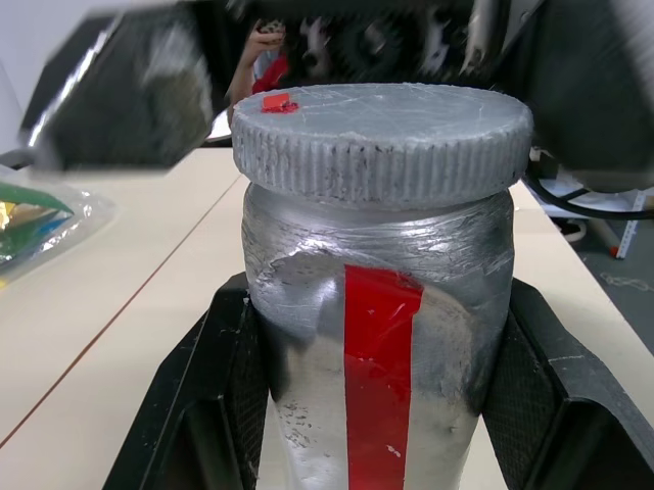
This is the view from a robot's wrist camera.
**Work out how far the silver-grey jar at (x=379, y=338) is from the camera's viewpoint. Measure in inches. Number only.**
2.4

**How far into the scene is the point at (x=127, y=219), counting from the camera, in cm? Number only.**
42.7

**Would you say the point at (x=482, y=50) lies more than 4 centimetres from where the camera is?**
yes

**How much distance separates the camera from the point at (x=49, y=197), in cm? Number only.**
37.6

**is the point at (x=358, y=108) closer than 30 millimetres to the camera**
no

